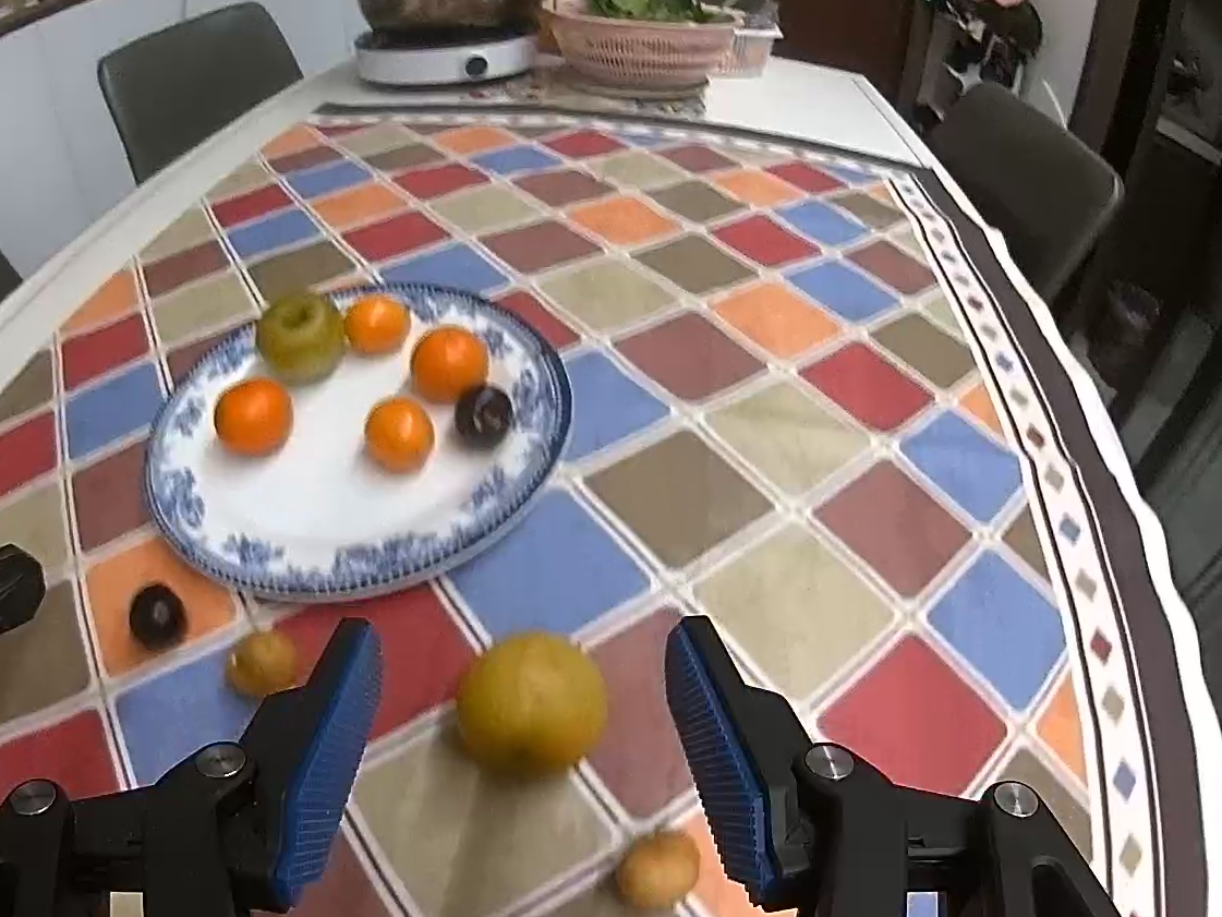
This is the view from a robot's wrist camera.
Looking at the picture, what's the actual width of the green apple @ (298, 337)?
approximately 4 cm
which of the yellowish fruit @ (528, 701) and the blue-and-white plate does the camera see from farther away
the blue-and-white plate
